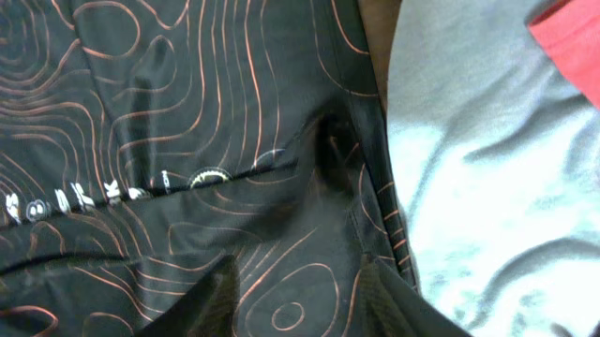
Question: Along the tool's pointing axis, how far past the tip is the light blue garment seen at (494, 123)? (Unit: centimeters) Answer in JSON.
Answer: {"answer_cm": 7.6}

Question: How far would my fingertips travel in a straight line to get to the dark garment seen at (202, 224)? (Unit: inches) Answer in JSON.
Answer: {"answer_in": 5.4}

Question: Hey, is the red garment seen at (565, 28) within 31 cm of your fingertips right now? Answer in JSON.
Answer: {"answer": true}

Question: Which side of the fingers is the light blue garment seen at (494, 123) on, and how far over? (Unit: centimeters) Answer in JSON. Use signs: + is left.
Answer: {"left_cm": -9.9}

